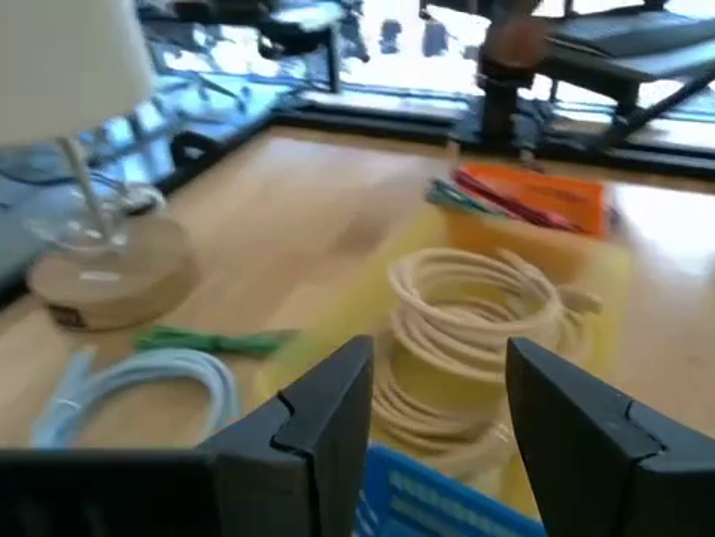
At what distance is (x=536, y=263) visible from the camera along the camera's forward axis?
16.43 inches

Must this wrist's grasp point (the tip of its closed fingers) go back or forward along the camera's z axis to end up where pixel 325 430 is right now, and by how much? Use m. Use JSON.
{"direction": "back", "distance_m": 0.043}

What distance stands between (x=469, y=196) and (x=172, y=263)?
28.2 centimetres

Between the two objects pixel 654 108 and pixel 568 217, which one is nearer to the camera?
pixel 568 217

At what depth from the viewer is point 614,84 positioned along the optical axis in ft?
2.634

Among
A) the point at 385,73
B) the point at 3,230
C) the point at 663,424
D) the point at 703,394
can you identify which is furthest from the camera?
the point at 385,73

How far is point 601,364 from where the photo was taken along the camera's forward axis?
0.368 metres

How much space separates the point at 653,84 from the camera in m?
0.761

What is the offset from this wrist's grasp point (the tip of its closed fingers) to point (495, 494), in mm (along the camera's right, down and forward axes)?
(64, 115, 172)

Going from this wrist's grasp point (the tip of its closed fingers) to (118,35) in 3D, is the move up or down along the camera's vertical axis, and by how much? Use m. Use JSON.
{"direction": "up", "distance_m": 0.181}

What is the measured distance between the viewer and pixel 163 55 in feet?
12.982

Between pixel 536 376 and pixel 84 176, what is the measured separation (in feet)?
1.430

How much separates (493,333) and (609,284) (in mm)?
143

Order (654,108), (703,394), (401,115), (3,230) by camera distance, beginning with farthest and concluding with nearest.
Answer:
(3,230) → (401,115) → (654,108) → (703,394)

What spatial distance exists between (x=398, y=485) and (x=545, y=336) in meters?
0.155

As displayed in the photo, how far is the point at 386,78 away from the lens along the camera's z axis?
307.3 centimetres

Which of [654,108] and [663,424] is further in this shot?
[654,108]

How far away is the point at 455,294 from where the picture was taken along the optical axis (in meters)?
0.414

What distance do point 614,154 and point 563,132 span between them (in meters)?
0.085

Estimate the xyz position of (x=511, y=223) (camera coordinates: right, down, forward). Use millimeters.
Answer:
(139, -41, 425)

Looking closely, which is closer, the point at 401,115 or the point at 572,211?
the point at 572,211

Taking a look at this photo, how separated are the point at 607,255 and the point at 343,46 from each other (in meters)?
2.257

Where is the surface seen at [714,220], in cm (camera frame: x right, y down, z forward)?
(42.0, -5.7, 53.3)

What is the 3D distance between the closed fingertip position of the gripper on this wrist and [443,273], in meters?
0.297

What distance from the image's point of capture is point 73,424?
0.350m

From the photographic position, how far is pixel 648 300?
0.427 meters

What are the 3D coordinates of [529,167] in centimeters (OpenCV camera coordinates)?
(24.1, -14.0, 65.8)
